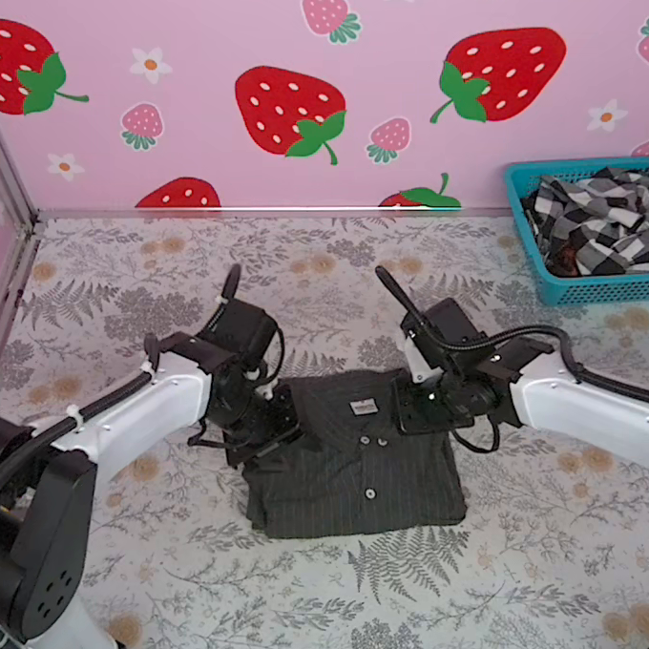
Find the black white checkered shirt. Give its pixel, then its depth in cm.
(590, 223), 107.9 cm
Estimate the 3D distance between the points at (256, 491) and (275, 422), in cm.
15.7
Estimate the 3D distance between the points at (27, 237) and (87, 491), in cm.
89.1
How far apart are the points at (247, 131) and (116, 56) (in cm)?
23.1
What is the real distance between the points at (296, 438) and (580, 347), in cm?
50.7
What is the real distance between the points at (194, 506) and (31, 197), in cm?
66.1
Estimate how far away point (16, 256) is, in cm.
123.8
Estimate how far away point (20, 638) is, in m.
0.451
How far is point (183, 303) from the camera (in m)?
1.112
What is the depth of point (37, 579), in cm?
44.9
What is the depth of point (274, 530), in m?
0.847
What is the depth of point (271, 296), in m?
1.127
